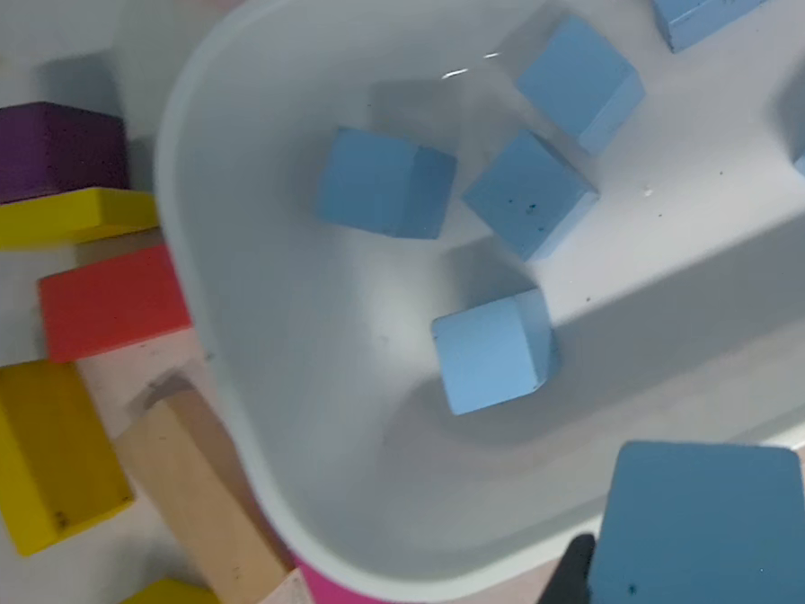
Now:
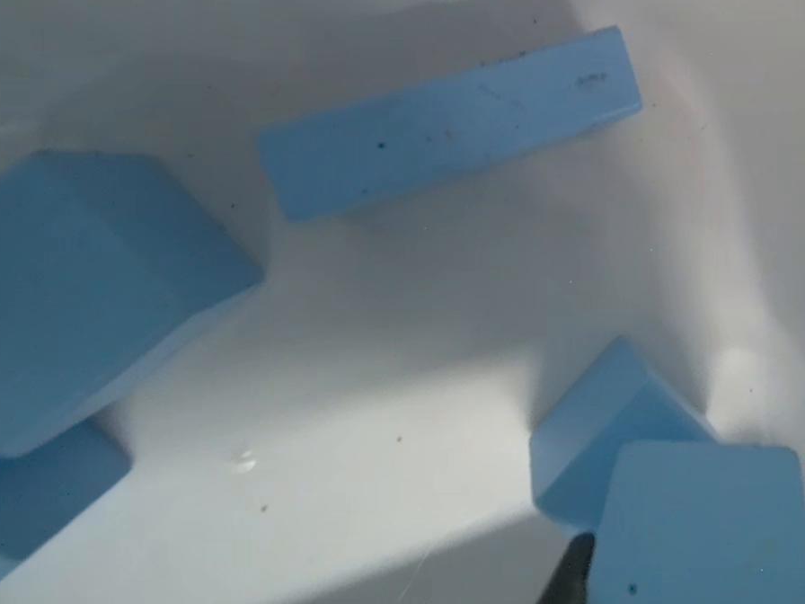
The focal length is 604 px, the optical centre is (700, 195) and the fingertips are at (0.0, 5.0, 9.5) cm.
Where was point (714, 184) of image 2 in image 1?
out of view
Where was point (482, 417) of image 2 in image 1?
[766, 157]
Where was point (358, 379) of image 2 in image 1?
[700, 147]
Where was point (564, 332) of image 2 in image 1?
[804, 100]
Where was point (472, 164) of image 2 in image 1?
out of view
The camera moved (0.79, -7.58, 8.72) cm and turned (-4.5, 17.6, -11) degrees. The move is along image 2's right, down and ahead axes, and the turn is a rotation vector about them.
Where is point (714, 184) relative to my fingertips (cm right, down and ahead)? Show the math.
In image 1: out of view, so can't triangulate
Depth by eye ≈ 13.9 cm
Right of the camera = (x - centre x) * depth / focal length = (714 - 700) * 13.9 / 604 = 0.3 cm
Down from the camera = (y - centre y) * depth / focal length = (184 - 195) * 13.9 / 604 = -0.3 cm
From the fingertips = (right, down, depth) - fingertips = (0.3, -0.3, 13.9) - (0.0, 5.0, 9.5) = (0.3, -5.3, 4.4) cm
Between the fingers? no
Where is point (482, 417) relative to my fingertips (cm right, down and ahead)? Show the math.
In image 1: (766, 157)
Lens distortion: small
Without the rotation = (766, 157) rotated by (4.5, -17.6, 11) degrees = (590, 104)
Shift in y = 104 - 417 = -313 px
Pixels from centre = 104 - 195 = -91 px
Depth = (focal length * move down - pixels from centre * move ahead) / shift = (604 * (-7.58) - (-91) * 8.72) / (-313) = (-4578.32 - (-793.52)) / (-313) = -3784.8 / (-313) = 12.1 cm
Right of the camera ≈ -4.4 cm
Down from the camera ≈ 4.1 cm
From the fingertips = (right, down, depth) - fingertips = (-4.4, 4.1, 12.1) - (0.0, 5.0, 9.5) = (-4.4, -0.9, 2.6) cm
Between the fingers? no
